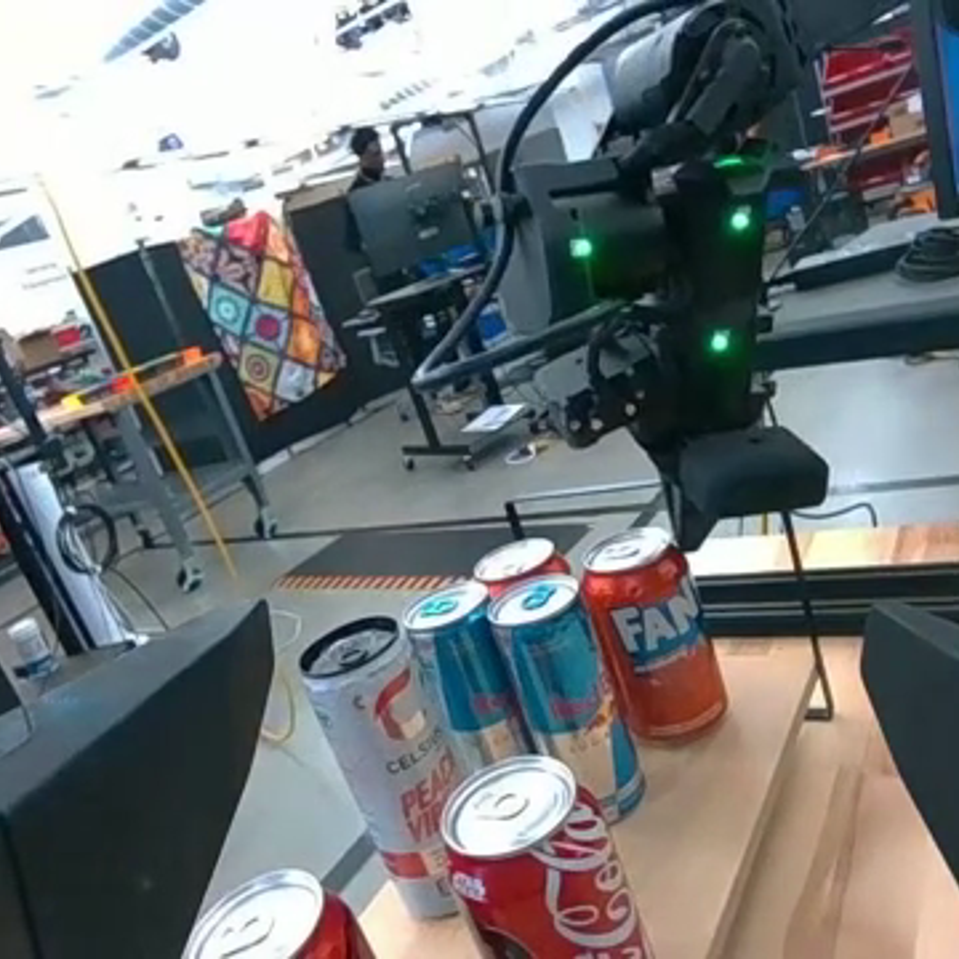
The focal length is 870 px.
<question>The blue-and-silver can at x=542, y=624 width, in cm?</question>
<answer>4.9 cm</answer>
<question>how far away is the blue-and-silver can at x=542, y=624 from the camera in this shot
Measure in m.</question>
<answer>0.446 m</answer>
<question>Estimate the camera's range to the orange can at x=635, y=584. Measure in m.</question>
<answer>0.497 m</answer>
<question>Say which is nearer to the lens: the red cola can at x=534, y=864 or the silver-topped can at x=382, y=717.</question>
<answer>the red cola can</answer>
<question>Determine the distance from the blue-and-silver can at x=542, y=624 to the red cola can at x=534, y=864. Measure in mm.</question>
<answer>155 mm</answer>
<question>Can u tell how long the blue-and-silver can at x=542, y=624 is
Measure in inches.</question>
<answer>5.4 in</answer>
